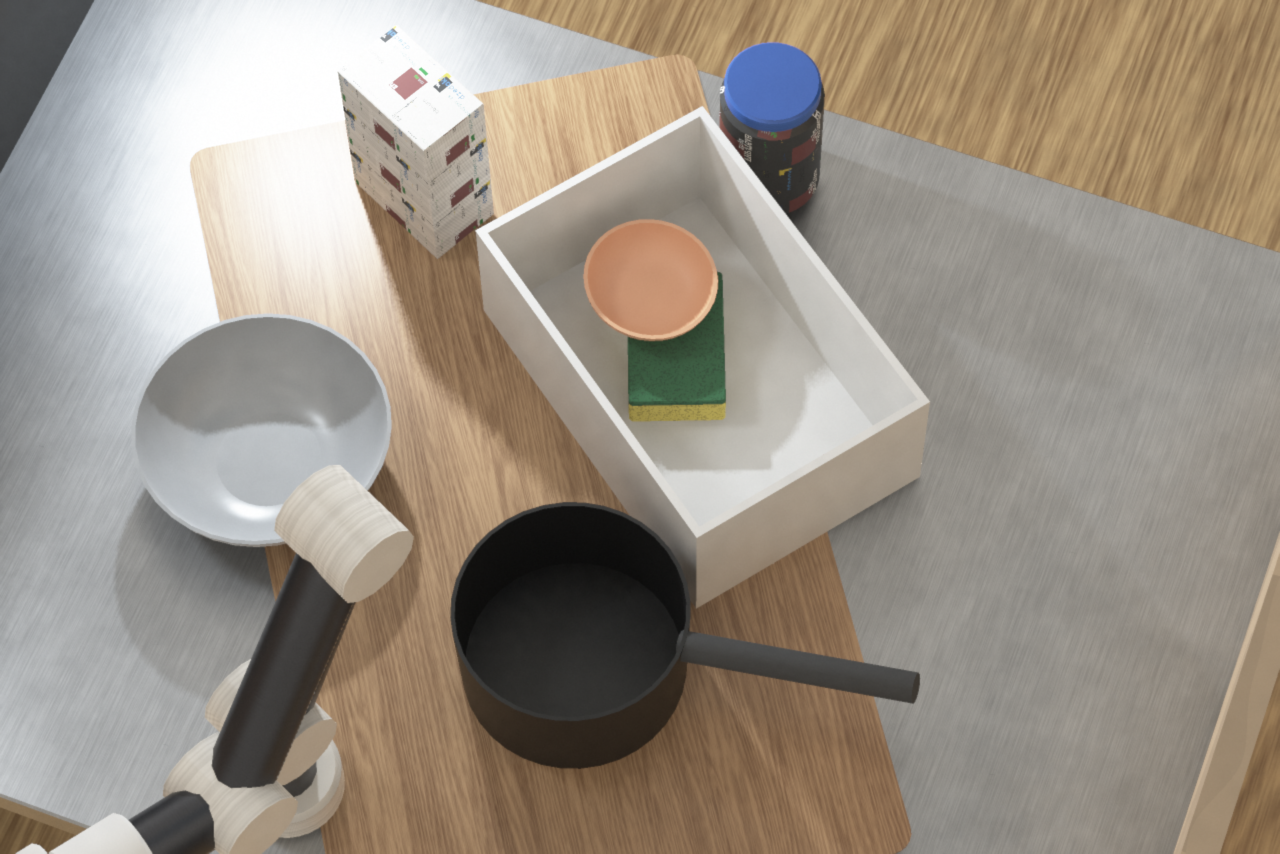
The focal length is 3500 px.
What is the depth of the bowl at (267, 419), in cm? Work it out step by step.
True span: about 19.0 cm
Edges: (151, 495), (366, 356)
Span in pixels = sqrt((366 - 151)^2 + (495 - 356)^2) = 256 px
Distance from the camera = focal length * true span / span in pixels = 3500 * 19.0 / 256 = 259.8 cm
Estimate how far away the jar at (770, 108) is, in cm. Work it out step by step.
True span: about 11.3 cm
Edges: (766, 188), (775, 43)
Span in pixels = sqrt((775 - 766)^2 + (188 - 43)^2) = 145 px
Distance from the camera = focal length * true span / span in pixels = 3500 * 11.3 / 145 = 272.8 cm
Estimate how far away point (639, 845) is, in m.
2.49
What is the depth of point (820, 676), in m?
2.43
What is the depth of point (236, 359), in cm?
264.5
